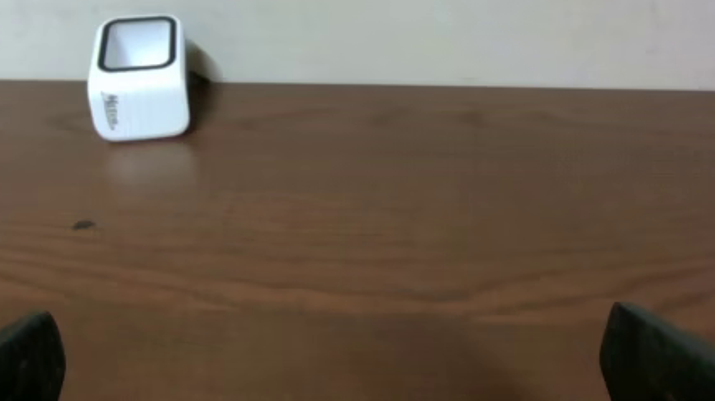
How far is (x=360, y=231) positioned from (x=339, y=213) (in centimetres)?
2.6

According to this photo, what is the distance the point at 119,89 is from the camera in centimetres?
45.7

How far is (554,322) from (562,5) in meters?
0.367

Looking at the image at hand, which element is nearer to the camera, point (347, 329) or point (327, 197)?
point (347, 329)

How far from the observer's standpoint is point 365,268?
14.13 inches

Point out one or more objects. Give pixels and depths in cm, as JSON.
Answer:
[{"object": "counter", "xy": [463, 246], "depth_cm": 37.9}, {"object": "scanner", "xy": [141, 76], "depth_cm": 46.4}]

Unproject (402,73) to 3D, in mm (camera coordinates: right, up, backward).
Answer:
(50, 144, -601)

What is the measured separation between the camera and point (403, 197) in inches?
16.80

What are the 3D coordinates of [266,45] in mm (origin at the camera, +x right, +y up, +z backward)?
(-102, 174, -586)

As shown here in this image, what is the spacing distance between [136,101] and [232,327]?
0.255 m

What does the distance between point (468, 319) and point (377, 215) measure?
0.111m

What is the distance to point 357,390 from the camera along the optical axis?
284 mm

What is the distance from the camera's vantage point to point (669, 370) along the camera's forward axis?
8.2 centimetres

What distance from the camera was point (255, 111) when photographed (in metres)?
0.547

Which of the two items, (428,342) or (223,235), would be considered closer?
(428,342)

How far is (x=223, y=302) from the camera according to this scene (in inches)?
12.95

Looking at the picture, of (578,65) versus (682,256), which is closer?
(682,256)

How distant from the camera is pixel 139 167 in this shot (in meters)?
0.455
